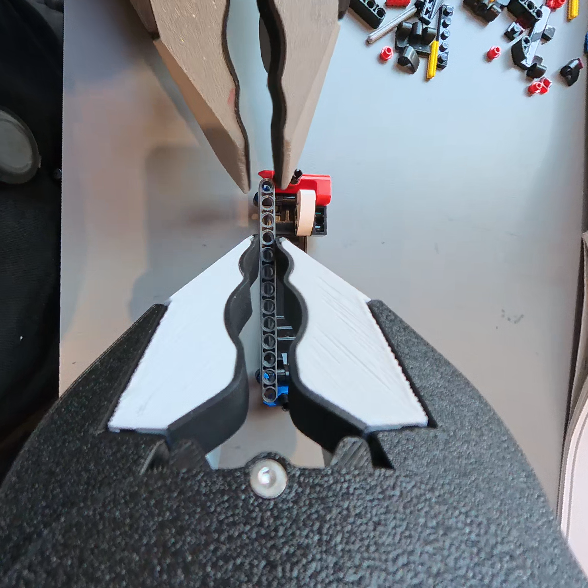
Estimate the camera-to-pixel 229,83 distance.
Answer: 4.3 in
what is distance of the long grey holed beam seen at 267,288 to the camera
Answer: 5.9 in
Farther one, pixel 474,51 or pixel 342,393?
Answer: pixel 474,51
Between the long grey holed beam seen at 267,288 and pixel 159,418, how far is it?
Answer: 3.6 in
